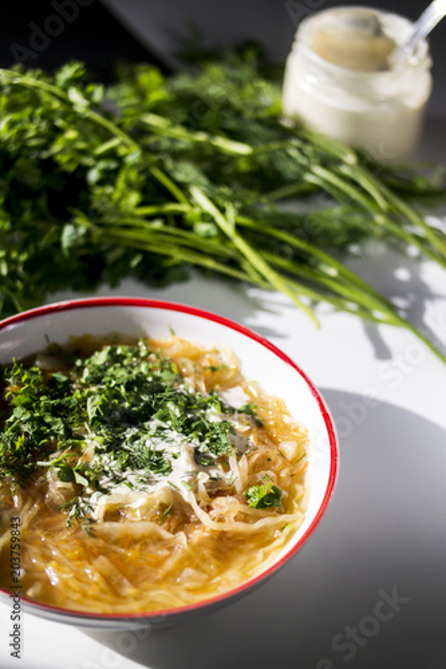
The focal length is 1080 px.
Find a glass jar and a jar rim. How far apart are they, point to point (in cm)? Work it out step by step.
Glass jar: at (359, 80), depth: about 53.8 cm
Jar rim: at (362, 74), depth: about 53.5 cm
Difference in the image plane: about 0.3 cm
Depth difference = 53.8 - 53.5 = 0.3 cm
Distance = sqrt(difference in the image plane^2 + depth difference^2) = sqrt(0.3^2 + 0.3^2) = 0.4 cm
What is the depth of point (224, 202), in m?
0.504
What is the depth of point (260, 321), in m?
0.501
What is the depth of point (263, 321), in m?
0.501
